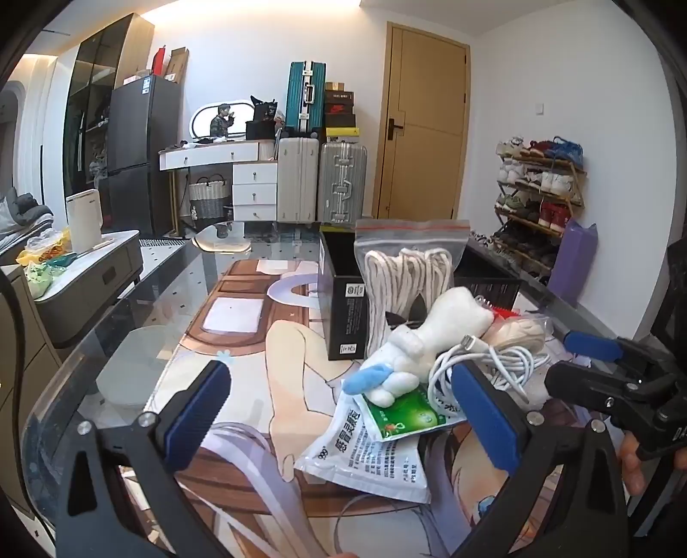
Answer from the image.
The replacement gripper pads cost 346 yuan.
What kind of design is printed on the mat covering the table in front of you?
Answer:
It has a cartoon or anime-style illustration printed on it.
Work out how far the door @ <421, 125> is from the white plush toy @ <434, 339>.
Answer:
2.59 metres
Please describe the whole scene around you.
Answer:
You are facing a table in a bright room, with a black box, a bag of white cord, a plush toy and some packets piled on an illustrated mat. Behind it are a white dressing table, suitcases and a closed wooden door. A rack full of shoes stands on the right, and a dark fridge is on the left.
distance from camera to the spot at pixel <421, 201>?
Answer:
2.46 metres
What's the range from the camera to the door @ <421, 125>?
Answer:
2.09 metres
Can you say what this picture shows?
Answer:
It shows a glass table with a printed mat and a pile of small items, including a soft toy, cables and packets, with black and blue gripper jaws in the foreground.
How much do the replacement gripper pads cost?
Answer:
The replacement gripper pads cost 346 yuan.
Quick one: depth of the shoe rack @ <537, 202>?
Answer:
1.33 metres
